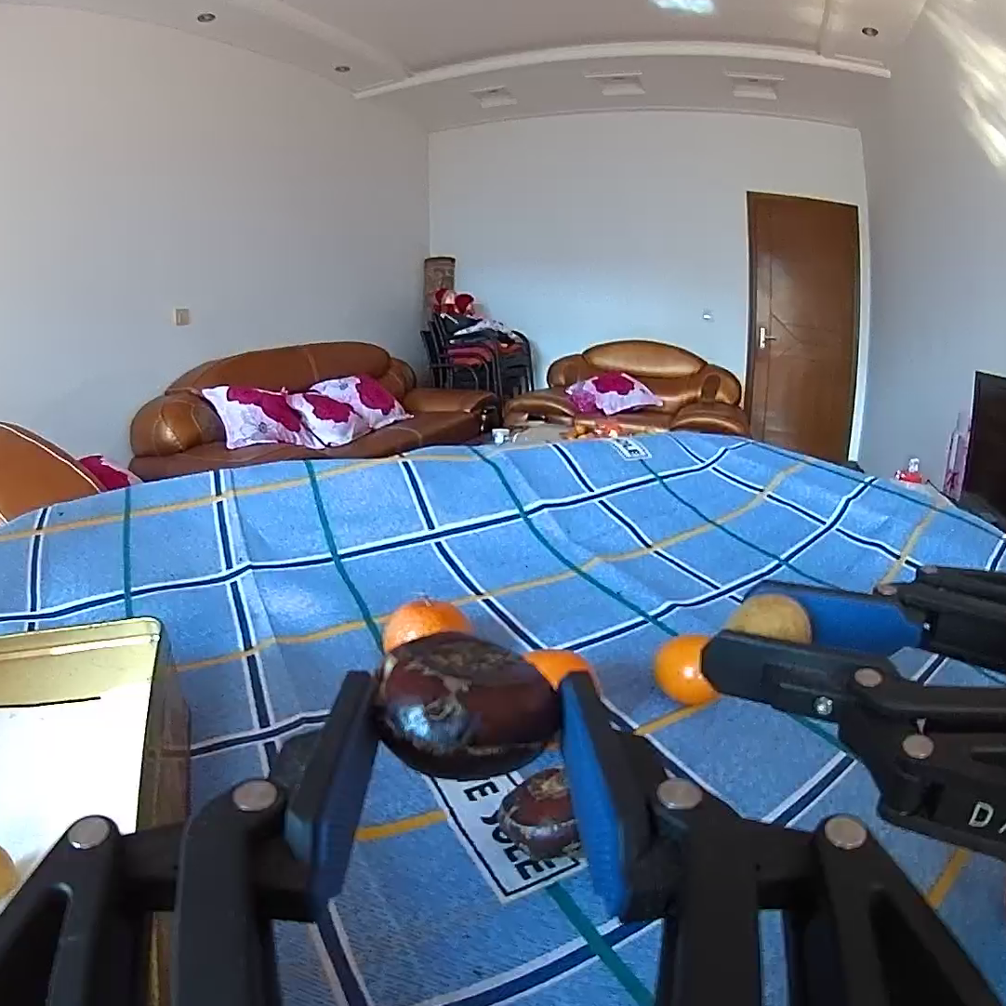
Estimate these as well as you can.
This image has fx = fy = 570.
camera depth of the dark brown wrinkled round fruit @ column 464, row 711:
103 mm
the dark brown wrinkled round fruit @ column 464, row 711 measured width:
36 mm
